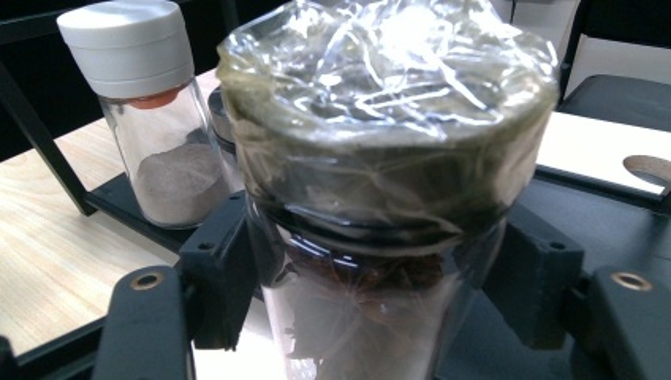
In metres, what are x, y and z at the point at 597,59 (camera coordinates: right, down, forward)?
(0.989, -0.496, 1.289)

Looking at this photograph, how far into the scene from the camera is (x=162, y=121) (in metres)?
0.186

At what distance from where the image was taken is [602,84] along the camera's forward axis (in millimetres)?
1043

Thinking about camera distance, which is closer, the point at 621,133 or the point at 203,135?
the point at 203,135

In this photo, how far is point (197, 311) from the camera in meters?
0.069

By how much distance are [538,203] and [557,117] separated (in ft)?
0.548

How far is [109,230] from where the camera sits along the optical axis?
0.833 feet

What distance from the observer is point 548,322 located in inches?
2.82

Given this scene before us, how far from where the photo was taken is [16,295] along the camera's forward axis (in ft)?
0.697

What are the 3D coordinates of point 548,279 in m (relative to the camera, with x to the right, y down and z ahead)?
(0.043, 0.018, 0.069)

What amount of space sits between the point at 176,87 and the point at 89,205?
14.8 centimetres

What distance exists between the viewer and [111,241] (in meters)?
0.244

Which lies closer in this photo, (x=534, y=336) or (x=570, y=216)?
(x=534, y=336)

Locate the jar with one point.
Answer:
[380, 159]

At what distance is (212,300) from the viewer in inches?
2.79

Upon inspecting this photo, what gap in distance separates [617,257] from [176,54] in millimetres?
276

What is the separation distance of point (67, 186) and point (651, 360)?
31.3 cm

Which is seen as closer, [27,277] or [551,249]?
[551,249]
